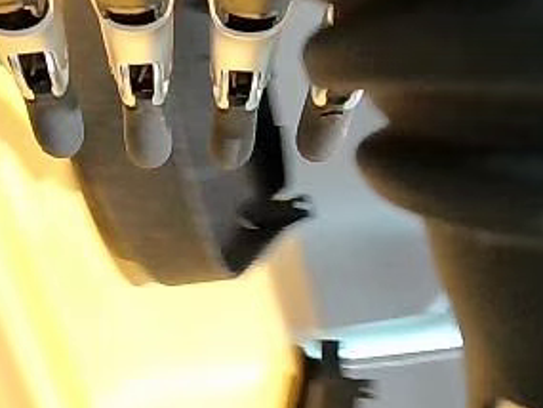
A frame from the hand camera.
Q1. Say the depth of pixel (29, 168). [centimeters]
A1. 17.5 cm

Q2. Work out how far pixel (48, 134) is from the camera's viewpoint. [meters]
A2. 0.148 m

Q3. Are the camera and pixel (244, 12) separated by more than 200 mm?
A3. no

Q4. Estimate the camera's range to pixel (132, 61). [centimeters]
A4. 14.0 cm

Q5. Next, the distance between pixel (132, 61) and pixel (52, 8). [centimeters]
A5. 2.5 cm

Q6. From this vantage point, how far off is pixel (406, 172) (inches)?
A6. 2.5 in

